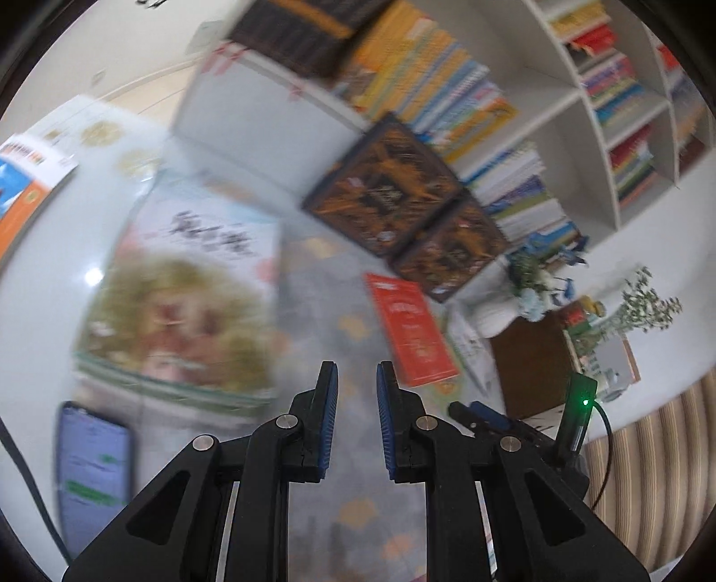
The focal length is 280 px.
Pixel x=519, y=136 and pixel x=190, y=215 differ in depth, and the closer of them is pixel x=190, y=215.
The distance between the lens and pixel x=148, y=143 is 30cm.
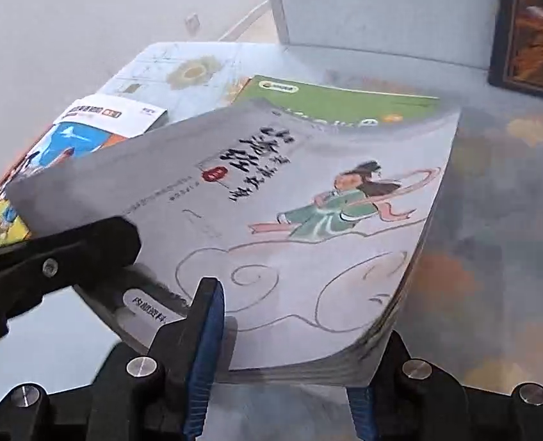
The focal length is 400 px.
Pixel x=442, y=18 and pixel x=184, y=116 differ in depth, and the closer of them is pixel x=442, y=18.
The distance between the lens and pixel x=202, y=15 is 191cm.
